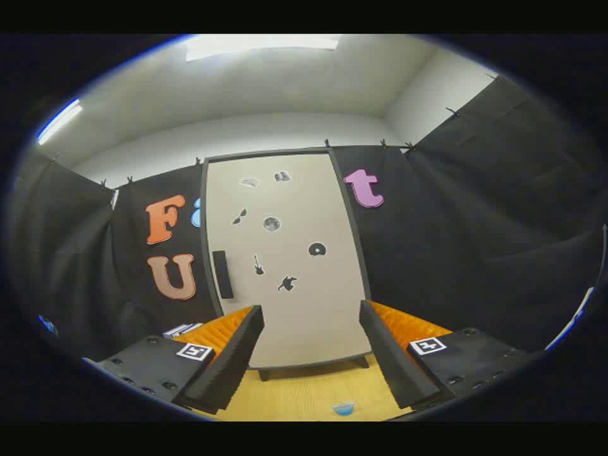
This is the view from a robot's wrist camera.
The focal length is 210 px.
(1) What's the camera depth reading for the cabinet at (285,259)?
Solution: 49.4 cm, roughly.
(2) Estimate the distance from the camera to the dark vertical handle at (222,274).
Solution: I'd estimate 45.3 cm.
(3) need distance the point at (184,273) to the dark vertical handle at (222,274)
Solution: About 59.8 cm, straight-line.
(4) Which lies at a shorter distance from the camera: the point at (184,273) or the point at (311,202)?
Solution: The point at (311,202) is closer to the camera.
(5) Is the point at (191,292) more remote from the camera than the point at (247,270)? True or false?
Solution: True
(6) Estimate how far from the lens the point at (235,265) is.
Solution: It's 47.5 cm away.
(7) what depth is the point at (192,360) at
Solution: I'd estimate 6.0 cm.
